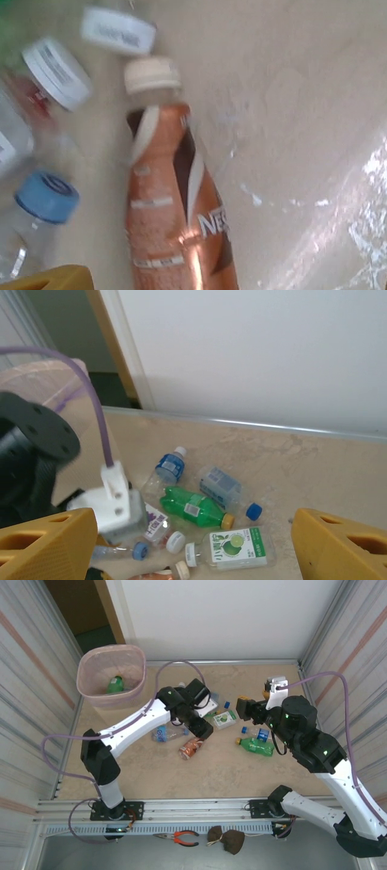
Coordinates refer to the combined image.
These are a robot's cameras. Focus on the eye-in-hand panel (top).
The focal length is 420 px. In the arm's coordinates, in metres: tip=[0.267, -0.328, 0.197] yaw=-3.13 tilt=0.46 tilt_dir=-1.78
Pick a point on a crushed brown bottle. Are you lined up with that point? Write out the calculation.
Crushed brown bottle: pixel (177, 238)
Spot straight below the gripper: (209, 189)
Gap right in the image ≈ -0.016 m
Gap up in the image ≈ -0.024 m
Image right, in the arm's axes = (cos(yaw), sin(yaw)) = (cos(-3.13), sin(-3.13)) = (-1.000, -0.012)
Image up, in the arm's axes = (-sin(yaw), cos(yaw)) = (0.012, -1.000)
Move = gap right * image right + gap up * image up = -0.016 * (-1.000, -0.012) + (-0.024) * (0.012, -1.000) = (0.016, 0.024) m
Goal = tip + move = (0.267, -0.328) + (0.016, 0.024) = (0.283, -0.304) m
Distance to move = sqrt(0.016^2 + 0.024^2) = 0.029 m
Lined up (within 0.02 m)? 0.029 >= 0.02, so no
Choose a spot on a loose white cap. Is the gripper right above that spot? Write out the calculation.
Loose white cap: pixel (118, 33)
Spot straight below the gripper: (209, 189)
Gap right in the image ≈ -0.048 m
Gap up in the image ≈ 0.083 m
Image right, in the arm's axes = (cos(yaw), sin(yaw)) = (cos(-3.13), sin(-3.13)) = (-1.000, -0.012)
Image up, in the arm's axes = (-sin(yaw), cos(yaw)) = (0.012, -1.000)
Move = gap right * image right + gap up * image up = -0.048 * (-1.000, -0.012) + 0.083 * (0.012, -1.000) = (0.049, -0.082) m
Goal = tip + move = (0.267, -0.328) + (0.049, -0.082) = (0.316, -0.410) m
Distance to move = sqrt(0.049^2 + (-0.082)^2) = 0.096 m
Lined up (within 0.02 m)? 0.096 >= 0.02, so no
